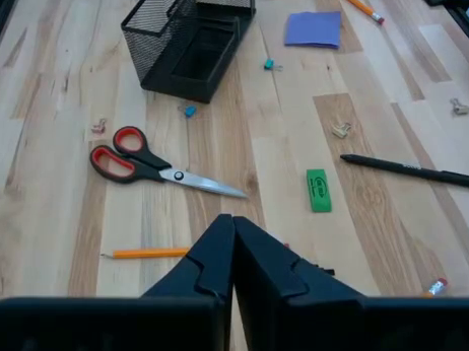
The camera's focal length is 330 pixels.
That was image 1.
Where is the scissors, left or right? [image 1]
left
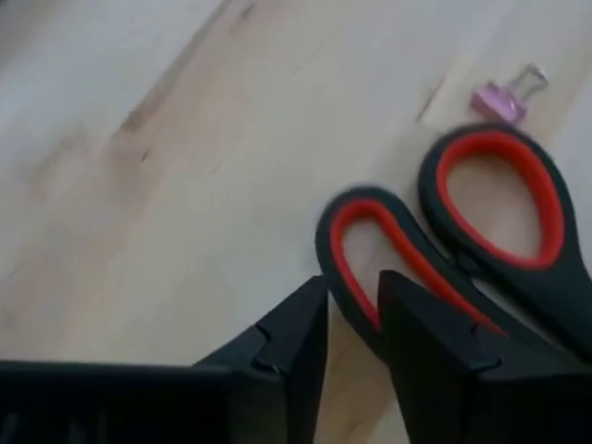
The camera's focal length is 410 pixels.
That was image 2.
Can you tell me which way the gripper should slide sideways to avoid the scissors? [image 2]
left
